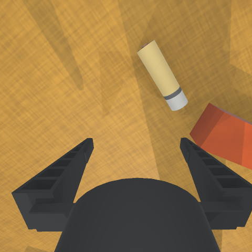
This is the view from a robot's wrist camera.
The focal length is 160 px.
i need the depth for the battery at (162, 75)
It's 14.1 cm away.

Camera distance of the block at (247, 144)?
14.8 cm.

How far away from the viewer does the spot at pixel (108, 142) sit?
Approximately 19.1 cm.

